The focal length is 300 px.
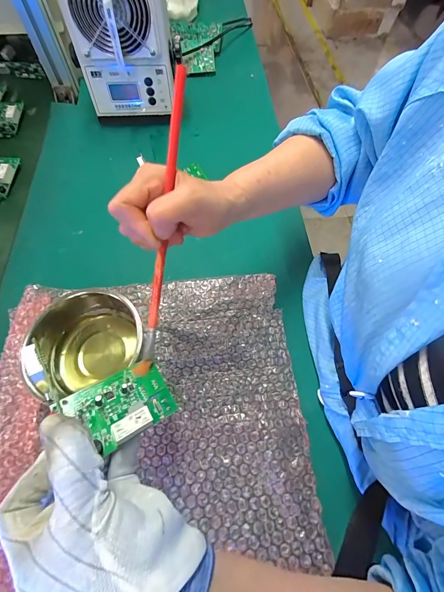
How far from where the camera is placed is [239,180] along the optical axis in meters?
0.262

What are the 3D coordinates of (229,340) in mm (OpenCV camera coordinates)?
(10, 55, 389)

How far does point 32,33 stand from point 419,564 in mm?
843

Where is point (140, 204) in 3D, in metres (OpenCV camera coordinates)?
(-0.063, -0.071, 0.224)

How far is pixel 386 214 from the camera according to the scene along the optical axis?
0.725 feet

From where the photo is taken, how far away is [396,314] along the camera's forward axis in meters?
0.202

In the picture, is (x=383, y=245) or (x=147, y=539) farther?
(x=383, y=245)

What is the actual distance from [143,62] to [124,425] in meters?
0.535

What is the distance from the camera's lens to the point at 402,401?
7.94 inches

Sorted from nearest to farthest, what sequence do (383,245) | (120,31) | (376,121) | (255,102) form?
(383,245) < (376,121) < (120,31) < (255,102)

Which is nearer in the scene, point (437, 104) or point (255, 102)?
point (437, 104)

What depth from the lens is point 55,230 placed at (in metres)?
0.494

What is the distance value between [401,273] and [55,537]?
266mm

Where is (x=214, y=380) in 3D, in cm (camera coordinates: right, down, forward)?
(-0.8, 10.1, 37.5)

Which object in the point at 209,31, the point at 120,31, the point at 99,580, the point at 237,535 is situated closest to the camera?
the point at 99,580

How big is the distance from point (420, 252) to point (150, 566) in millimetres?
248

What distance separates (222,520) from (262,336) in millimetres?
192

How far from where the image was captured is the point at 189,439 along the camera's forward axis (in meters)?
0.351

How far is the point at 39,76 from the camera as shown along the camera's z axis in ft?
2.041

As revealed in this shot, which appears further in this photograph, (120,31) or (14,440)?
(120,31)

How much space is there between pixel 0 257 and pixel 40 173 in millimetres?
149

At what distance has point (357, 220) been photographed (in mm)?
263

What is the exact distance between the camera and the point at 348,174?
29.5cm
